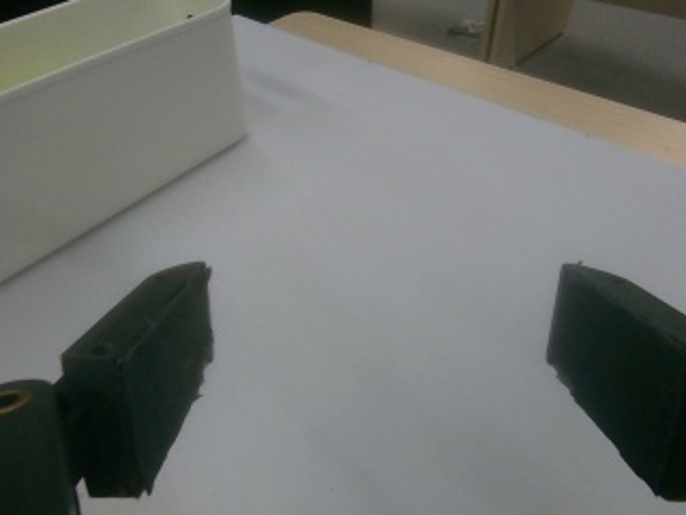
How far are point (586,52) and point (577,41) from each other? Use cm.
Approximately 8.9 cm.
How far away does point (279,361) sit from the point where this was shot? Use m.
Looks like 0.222 m.
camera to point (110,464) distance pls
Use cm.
Around 6.5 cm.
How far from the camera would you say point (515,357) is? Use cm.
I'd say 21.8 cm.
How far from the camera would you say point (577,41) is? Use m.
Roughly 1.873 m.
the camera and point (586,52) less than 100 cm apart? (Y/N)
N
